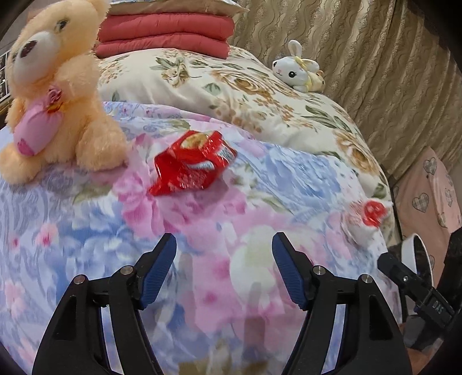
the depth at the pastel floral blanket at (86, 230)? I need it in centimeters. 12.0 centimeters.
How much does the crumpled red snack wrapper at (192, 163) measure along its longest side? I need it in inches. 3.5 inches.
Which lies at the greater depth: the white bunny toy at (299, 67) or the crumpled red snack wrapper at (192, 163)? The white bunny toy.
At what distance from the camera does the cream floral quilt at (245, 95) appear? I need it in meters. 0.363 meters.
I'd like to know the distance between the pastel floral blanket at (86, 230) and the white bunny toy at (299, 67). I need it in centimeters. 74.3 centimeters.
